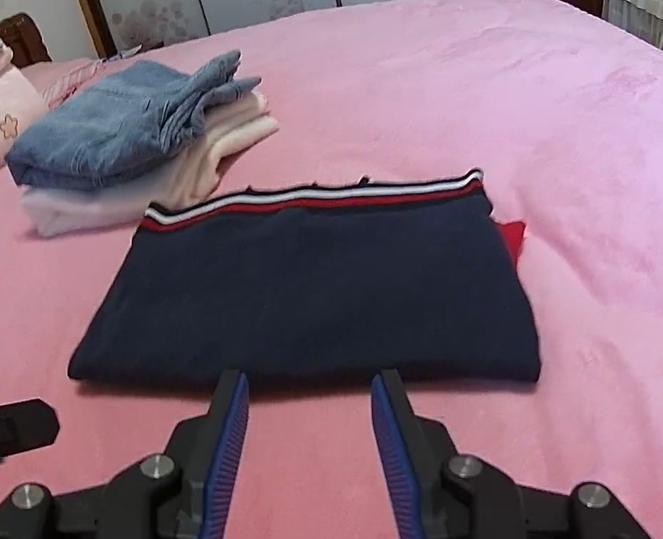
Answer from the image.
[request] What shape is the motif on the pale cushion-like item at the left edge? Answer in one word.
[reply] Star
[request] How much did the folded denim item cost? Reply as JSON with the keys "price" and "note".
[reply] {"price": null, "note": "The photo can't show what it cost."}
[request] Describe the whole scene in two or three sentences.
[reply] A folded navy garment with white and red stripes along one edge lies on a pink bedspread, in front of a two-fingered gripper. Behind it to the left is a small stack of folded clothes with blue denim on top. Pale panels with a floral pattern can be seen in the background.
[request] Based on this photo, what's the distance between the pink bed near (630, 240) and the folded navy garment near (307, 296), in centimetres? Round it. Tell me briefly.
[reply] The distance is about 25 cm.
[request] Estimate the real-world distance between the spot at pixel (574, 501) and the spot at pixel (51, 506). I need it in centimetres. Round it. Tell me briefly.
[reply] Approximately 10 cm.
